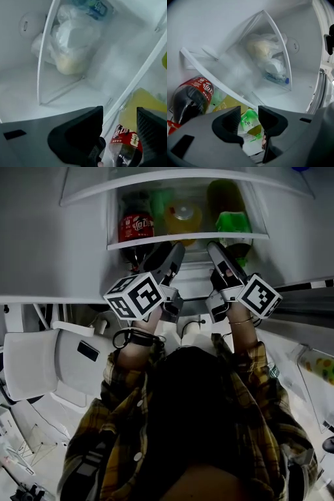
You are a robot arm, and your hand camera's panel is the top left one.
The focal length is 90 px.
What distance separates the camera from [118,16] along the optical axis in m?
0.28

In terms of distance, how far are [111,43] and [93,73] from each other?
0.19 m

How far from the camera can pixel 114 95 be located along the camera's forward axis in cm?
45.3

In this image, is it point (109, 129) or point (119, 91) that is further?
point (119, 91)

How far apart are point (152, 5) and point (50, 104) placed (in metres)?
0.43

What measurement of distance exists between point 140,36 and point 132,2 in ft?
0.59

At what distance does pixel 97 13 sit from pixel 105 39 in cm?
14.0

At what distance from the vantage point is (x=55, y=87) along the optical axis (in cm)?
43.1

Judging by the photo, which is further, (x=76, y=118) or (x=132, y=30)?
(x=132, y=30)

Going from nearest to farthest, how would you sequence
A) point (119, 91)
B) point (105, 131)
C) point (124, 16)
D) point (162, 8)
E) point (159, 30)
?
1. point (162, 8)
2. point (159, 30)
3. point (124, 16)
4. point (105, 131)
5. point (119, 91)

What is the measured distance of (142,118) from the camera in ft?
0.26

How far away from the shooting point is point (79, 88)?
18.44 inches

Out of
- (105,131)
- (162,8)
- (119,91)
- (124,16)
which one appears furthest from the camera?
(119,91)

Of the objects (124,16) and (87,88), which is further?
(87,88)

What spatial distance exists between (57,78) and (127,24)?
0.40m

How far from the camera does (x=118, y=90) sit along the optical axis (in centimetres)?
42.5

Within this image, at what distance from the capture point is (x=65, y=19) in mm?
212

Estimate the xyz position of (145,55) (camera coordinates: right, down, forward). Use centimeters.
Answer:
(23.2, -10.1, 28.1)

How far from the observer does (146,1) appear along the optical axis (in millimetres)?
88

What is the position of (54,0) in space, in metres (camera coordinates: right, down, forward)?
(-0.066, -0.144, 0.132)

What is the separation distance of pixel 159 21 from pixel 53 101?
1.449 ft

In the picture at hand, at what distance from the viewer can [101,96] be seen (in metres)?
0.47

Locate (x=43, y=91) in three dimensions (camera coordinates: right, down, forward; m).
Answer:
(-0.167, 0.036, 0.403)
